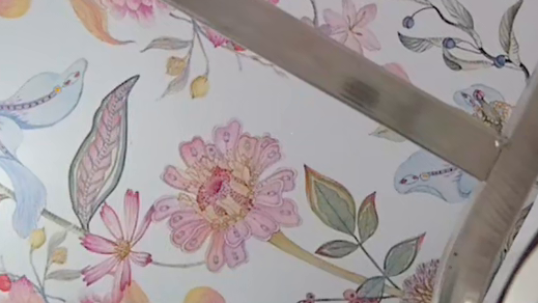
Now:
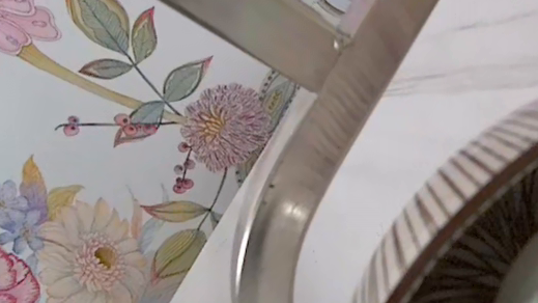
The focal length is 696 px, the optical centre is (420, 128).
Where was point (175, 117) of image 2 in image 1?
[394, 291]
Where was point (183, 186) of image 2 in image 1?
out of view
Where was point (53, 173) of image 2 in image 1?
out of view
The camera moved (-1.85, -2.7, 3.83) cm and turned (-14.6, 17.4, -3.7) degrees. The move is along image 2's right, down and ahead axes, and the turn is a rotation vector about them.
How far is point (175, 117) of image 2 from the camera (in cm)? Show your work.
Match in image 1: (394, 291)
Lens distortion: small, but non-square pixels can throw off triangulation
Depth by eye ≈ 70.1 cm
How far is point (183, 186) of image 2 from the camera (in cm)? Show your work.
Match in image 1: out of view, so can't triangulate
Depth by eye ≈ 72.9 cm
